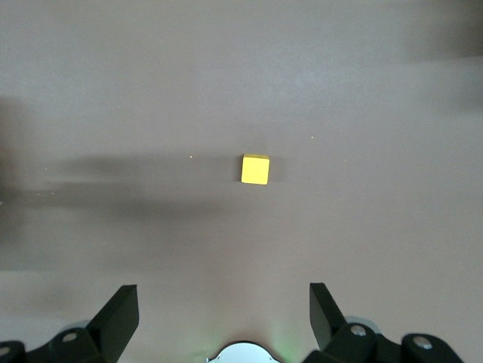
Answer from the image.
Side offset from my fingertips to the block? Report lengths in inches.
Answer: right: 1.5
If we only count the gripper's forward direction, how far is the block from the fingertips? Report lengths in inches. Digits only.
Answer: 15.6
In the wrist cam view, is the block up or down from where the gripper points, and by how much? Report lengths in inches.
Answer: up: 1.6
